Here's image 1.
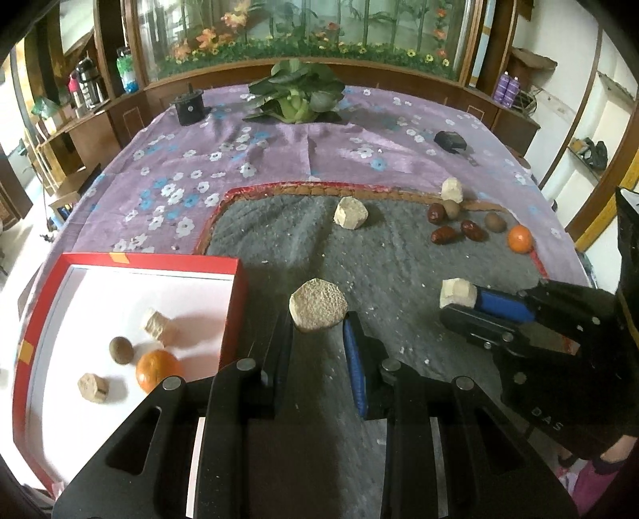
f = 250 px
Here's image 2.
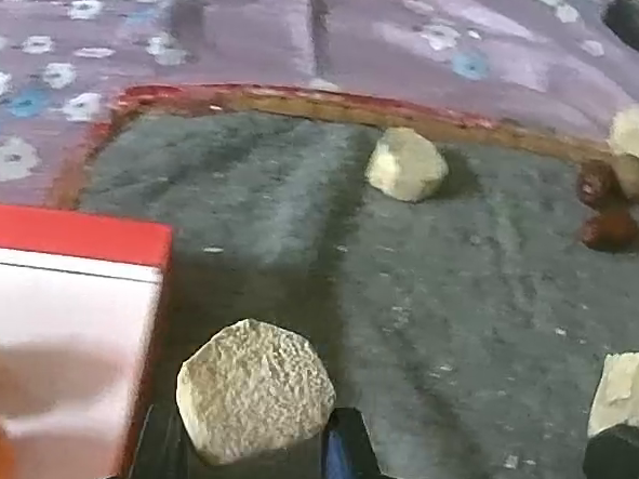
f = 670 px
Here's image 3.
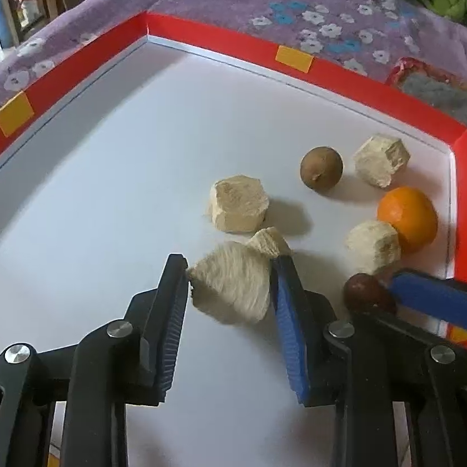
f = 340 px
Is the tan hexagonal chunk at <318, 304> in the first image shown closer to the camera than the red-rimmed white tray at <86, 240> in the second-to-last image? yes
